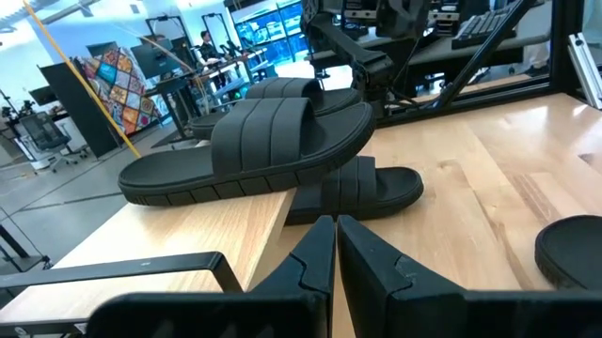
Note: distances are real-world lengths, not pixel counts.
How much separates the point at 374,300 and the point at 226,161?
0.691 ft

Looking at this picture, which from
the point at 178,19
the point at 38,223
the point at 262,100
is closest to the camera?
the point at 262,100

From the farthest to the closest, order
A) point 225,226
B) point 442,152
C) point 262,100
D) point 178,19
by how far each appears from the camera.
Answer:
point 178,19, point 442,152, point 262,100, point 225,226

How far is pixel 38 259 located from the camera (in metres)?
2.35

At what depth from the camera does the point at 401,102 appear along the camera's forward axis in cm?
72.8

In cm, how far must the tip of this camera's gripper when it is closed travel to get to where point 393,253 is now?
3.7

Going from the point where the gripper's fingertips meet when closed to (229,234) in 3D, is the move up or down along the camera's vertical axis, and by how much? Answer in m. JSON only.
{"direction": "down", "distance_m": 0.026}

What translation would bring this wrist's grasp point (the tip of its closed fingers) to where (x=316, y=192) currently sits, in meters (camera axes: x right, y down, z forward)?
(0.009, 0.011, 0.345)

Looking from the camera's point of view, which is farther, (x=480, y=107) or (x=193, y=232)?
(x=480, y=107)

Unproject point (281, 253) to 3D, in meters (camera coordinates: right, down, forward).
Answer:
(-0.031, 0.115, 0.428)

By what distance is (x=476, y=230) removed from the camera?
356 mm

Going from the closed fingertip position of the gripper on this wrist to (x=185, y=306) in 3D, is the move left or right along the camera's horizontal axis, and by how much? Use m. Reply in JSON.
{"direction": "left", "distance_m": 0.024}

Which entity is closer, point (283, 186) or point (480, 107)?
point (283, 186)

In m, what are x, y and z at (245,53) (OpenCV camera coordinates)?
(-0.902, -1.847, 4.688)

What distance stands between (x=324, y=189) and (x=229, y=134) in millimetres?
211

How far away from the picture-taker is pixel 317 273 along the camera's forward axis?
6.4cm

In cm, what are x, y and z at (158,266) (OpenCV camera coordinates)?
(-7.1, 4.6, 14.8)

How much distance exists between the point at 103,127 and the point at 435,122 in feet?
19.00

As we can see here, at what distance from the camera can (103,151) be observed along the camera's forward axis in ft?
16.91

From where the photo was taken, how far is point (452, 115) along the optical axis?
66.4 centimetres

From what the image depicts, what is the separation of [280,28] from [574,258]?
490.8cm

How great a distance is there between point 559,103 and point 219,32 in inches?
196.37

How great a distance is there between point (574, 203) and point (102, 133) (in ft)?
19.87

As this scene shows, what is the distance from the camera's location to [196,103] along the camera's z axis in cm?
445.3

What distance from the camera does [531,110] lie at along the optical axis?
576mm

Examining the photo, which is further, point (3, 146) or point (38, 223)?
point (3, 146)

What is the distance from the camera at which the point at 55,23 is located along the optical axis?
445.2 centimetres
